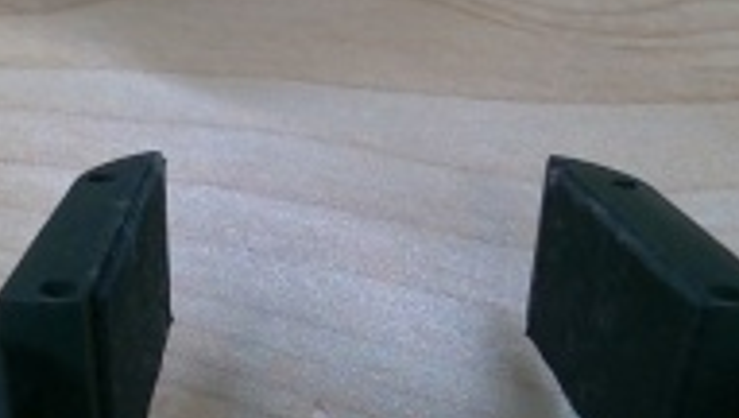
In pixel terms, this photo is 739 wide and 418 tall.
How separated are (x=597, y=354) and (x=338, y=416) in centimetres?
3.9

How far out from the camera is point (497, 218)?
0.417ft

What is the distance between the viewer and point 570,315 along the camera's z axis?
9.3cm

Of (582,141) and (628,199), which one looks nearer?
(628,199)

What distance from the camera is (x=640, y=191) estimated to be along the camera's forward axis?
0.092m

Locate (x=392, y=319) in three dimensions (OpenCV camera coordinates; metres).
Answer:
(0.003, 0.015, 0.119)

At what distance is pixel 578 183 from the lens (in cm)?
9.4

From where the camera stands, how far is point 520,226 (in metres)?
0.127

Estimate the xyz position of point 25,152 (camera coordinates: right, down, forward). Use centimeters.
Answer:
(-5.6, -0.9, 13.1)

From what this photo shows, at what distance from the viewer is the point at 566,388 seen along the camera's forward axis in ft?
0.366

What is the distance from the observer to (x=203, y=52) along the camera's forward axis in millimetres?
141

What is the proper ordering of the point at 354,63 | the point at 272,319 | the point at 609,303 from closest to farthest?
the point at 609,303 < the point at 272,319 < the point at 354,63

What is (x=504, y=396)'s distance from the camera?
114 mm

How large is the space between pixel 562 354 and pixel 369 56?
60 millimetres

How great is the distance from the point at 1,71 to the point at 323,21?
0.056 meters

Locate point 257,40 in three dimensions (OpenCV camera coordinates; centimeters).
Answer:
(-1.9, -2.9, 14.2)

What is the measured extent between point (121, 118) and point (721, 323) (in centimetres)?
9.6

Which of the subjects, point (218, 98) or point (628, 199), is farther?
point (218, 98)

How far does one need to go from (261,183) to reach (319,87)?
0.066 ft

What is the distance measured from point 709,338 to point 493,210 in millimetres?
56

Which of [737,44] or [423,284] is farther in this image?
[737,44]

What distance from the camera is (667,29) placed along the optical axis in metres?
0.145

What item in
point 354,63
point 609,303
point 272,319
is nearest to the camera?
point 609,303
